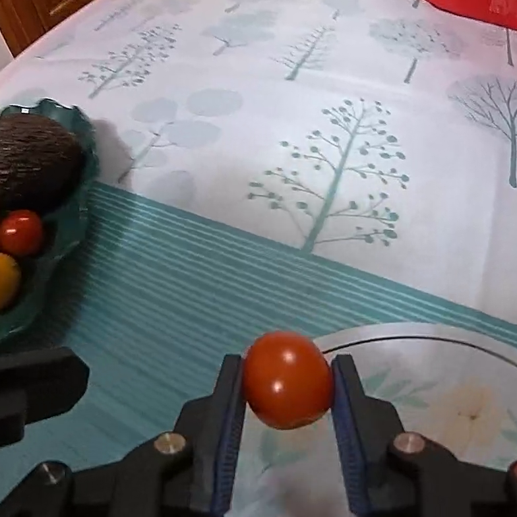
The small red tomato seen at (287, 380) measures 1.0 inches across.
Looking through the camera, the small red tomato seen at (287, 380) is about 4.1 inches away.
